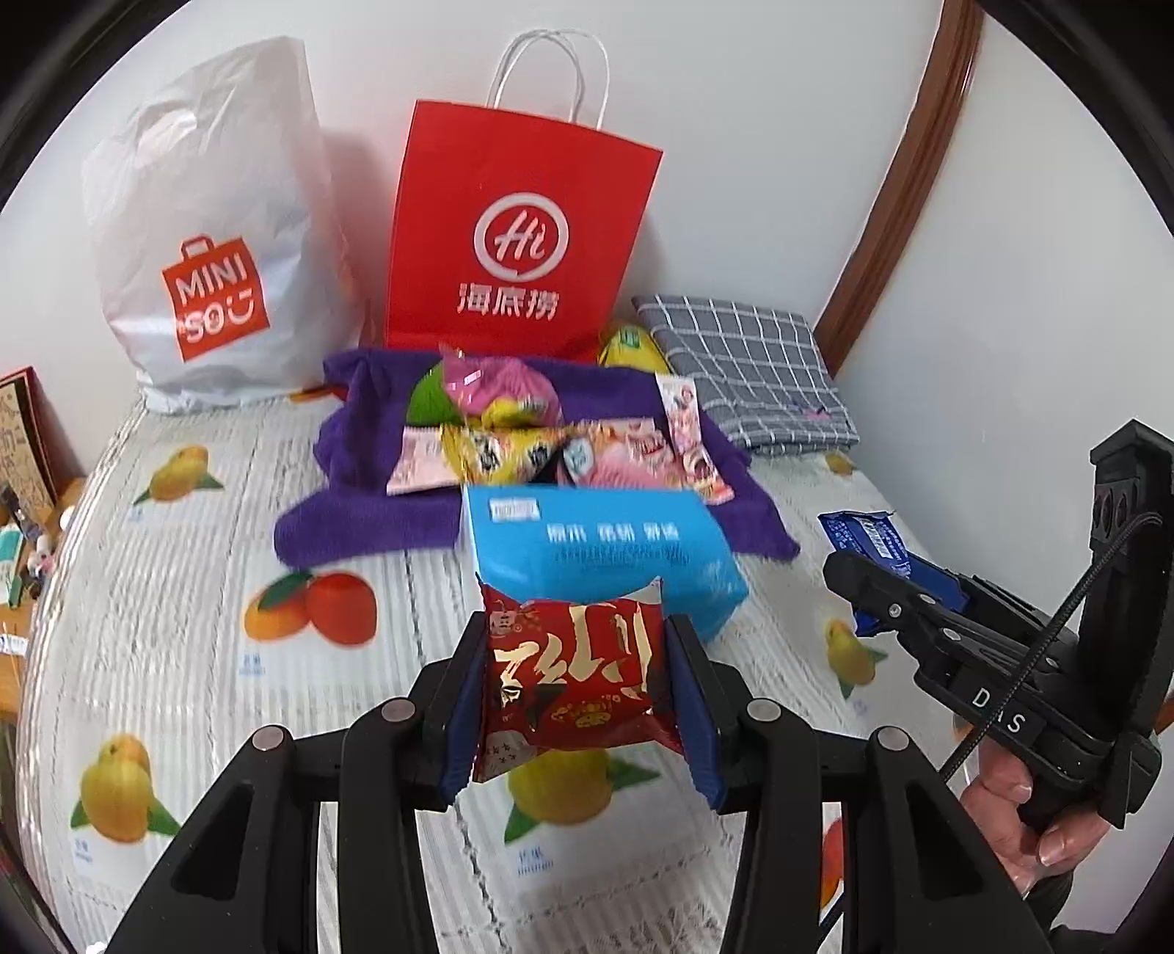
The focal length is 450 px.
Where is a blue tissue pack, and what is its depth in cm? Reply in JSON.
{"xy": [536, 541], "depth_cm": 22.6}
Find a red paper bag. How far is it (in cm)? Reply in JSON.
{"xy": [519, 213], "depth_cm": 32.5}
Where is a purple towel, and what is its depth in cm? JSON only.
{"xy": [352, 518], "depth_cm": 23.7}
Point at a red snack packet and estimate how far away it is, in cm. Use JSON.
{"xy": [572, 674], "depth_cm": 10.1}
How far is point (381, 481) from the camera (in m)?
0.30
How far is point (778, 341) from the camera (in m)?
0.59
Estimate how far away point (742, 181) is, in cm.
44.6
